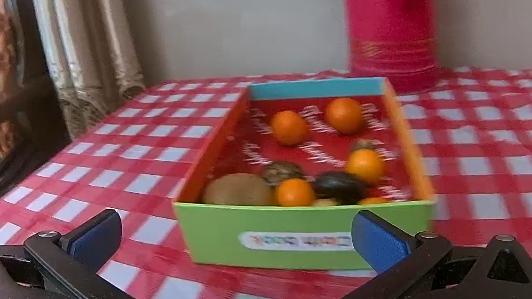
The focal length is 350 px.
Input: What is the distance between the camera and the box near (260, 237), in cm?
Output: The camera is 21.3 cm from the box near (260, 237).
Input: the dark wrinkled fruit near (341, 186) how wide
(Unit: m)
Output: About 0.022 m across.
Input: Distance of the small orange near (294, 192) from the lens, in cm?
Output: It's 25.9 cm away.
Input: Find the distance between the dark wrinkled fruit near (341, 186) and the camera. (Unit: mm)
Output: 252 mm from the camera.
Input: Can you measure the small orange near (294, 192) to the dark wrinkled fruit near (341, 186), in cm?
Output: Roughly 3.6 cm in a straight line.
